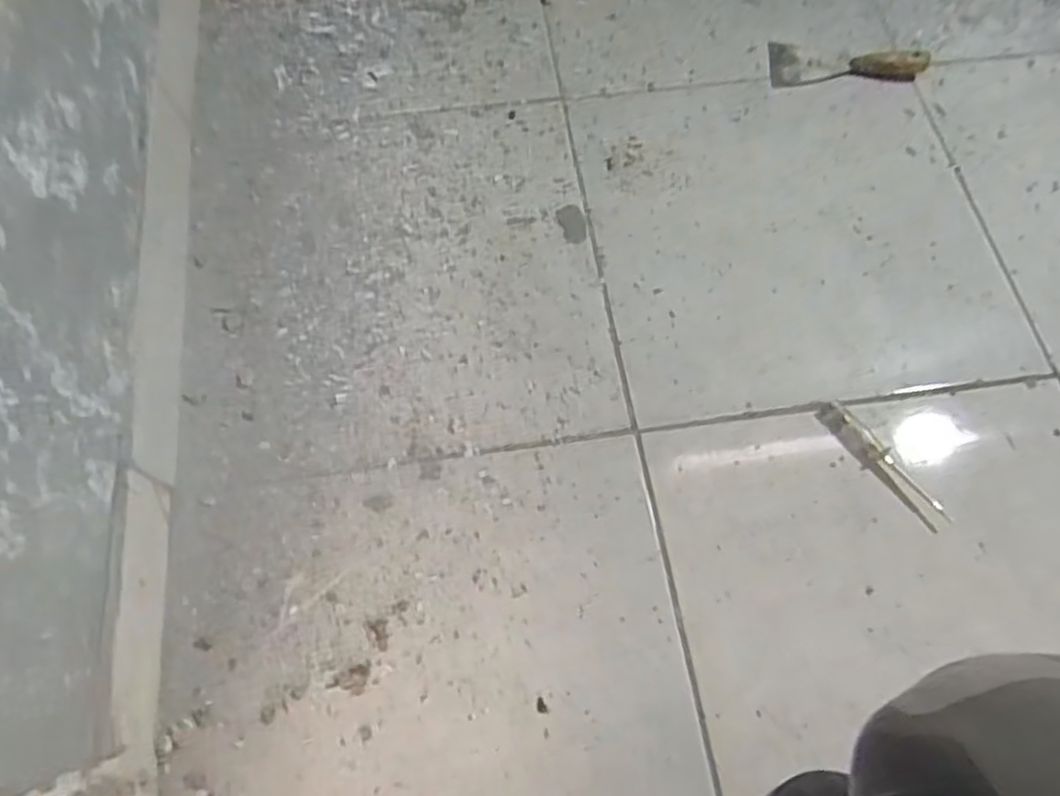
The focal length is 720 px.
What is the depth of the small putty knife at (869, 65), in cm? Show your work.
Edges: (768, 64), (930, 64)
Real span across the view ≈ 18.2 cm
Apparent span = 930 − 768 = 162 px
Depth = focal length × real span ÷ apparent span = 720 × 18.2 ÷ 162 = 80.9 cm
